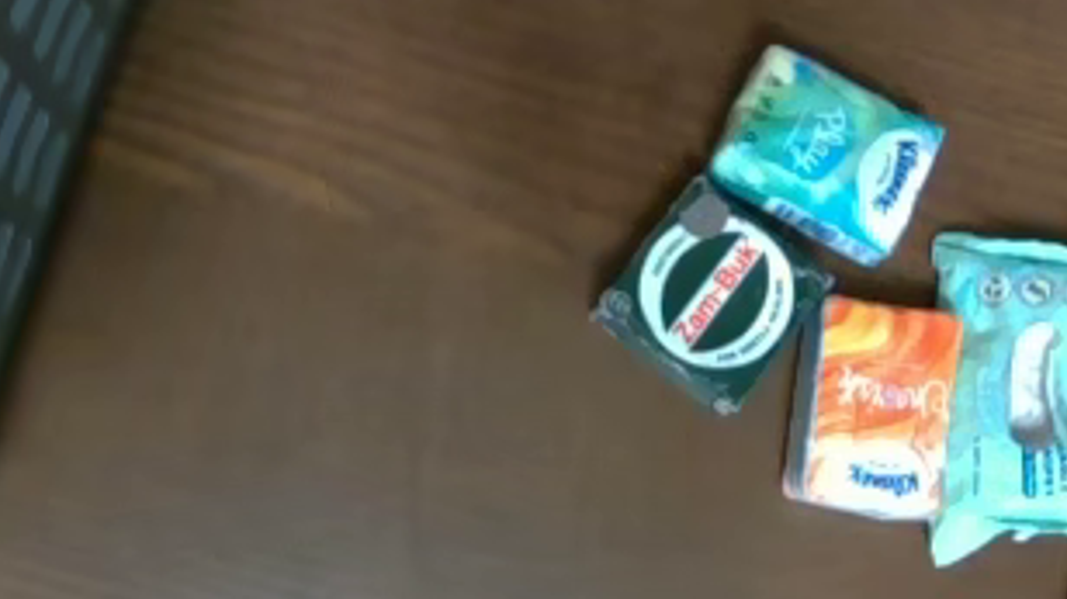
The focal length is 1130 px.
1. narrower than 6 inches, the green packet at (711,299)? Reply YES or NO.
YES.
